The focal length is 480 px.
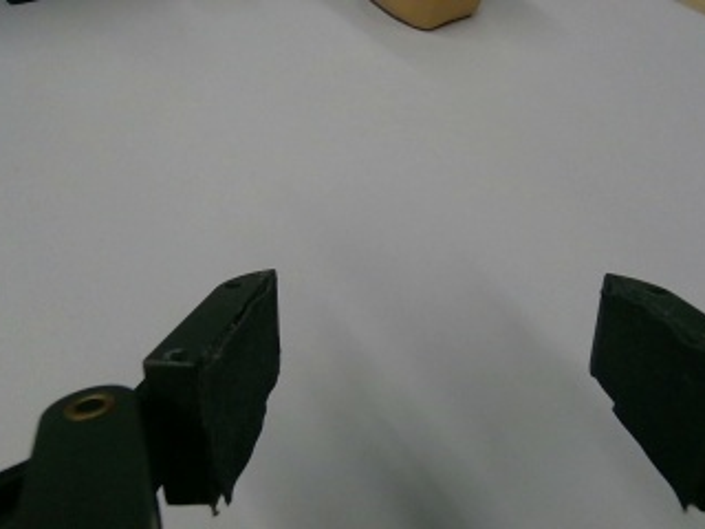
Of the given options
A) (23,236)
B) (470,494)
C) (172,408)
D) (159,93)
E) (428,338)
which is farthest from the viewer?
(159,93)

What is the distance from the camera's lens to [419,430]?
156mm

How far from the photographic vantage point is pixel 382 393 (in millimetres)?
163

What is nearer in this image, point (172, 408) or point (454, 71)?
point (172, 408)

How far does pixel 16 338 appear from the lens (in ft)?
0.578

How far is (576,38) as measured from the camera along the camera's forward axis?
0.302 metres

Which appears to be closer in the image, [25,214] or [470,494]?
[470,494]

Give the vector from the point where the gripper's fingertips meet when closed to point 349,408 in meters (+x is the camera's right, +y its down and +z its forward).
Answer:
(-0.018, 0.042, 0.049)

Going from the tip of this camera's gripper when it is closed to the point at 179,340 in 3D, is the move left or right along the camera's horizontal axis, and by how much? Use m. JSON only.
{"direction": "left", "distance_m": 0.044}

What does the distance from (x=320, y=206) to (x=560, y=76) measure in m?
0.174

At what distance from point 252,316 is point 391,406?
0.089m

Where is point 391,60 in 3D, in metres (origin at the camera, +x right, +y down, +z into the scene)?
(0.023, -0.120, 0.280)

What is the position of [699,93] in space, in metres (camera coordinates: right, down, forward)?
(0.208, -0.102, 0.269)

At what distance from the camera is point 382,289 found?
0.616 feet

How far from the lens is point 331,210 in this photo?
21.1 centimetres

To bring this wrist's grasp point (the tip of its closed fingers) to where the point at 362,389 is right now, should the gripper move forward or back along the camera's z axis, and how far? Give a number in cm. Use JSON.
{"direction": "forward", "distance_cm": 5.3}

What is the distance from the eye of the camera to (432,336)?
6.94 inches

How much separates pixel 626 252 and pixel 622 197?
3.4 centimetres

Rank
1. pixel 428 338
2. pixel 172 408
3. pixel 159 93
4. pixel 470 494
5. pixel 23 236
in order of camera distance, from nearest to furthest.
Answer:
pixel 172 408, pixel 470 494, pixel 428 338, pixel 23 236, pixel 159 93

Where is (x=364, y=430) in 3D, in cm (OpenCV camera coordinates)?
(0.4, 5.4, 15.6)

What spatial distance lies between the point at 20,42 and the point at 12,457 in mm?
239

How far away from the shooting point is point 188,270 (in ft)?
0.634

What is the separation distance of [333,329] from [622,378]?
107 mm

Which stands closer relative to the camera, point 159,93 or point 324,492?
point 324,492

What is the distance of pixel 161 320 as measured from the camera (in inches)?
7.10

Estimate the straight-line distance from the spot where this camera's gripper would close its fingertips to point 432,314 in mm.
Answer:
73

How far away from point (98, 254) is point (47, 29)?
0.179m
